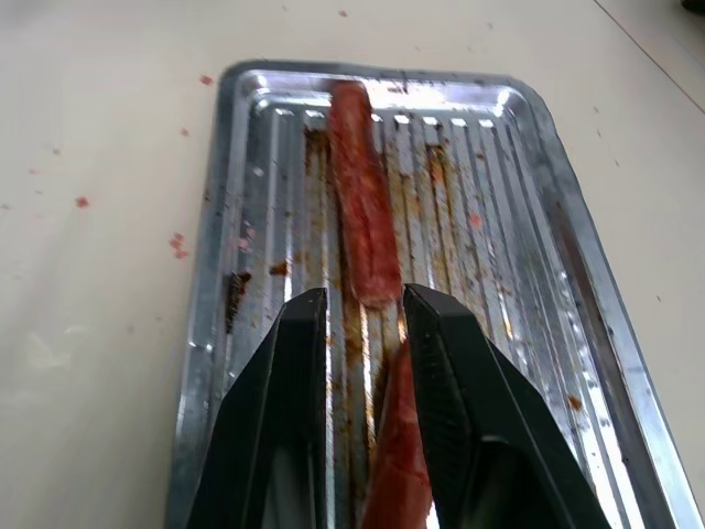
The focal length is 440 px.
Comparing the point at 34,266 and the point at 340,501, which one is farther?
the point at 34,266

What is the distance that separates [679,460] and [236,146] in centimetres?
18.5

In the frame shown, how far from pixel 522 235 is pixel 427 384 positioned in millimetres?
117

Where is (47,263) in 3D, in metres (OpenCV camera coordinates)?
(-0.106, 0.000, 0.152)

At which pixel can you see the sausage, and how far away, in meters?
[398, 464], 0.118 meters

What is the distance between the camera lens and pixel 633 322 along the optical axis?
0.542 ft

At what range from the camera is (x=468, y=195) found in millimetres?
180

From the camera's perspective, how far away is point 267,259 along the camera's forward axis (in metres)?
0.155

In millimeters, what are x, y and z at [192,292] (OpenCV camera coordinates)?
(-50, 9, 139)

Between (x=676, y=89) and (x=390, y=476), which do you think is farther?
(x=676, y=89)

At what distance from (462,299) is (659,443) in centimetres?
7.4

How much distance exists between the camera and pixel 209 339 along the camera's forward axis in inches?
5.29

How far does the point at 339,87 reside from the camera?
179 millimetres

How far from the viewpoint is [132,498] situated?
0.124m

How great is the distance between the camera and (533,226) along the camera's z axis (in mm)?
175

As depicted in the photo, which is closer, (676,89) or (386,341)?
(386,341)

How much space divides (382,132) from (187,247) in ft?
0.312

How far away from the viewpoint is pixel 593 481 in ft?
0.437
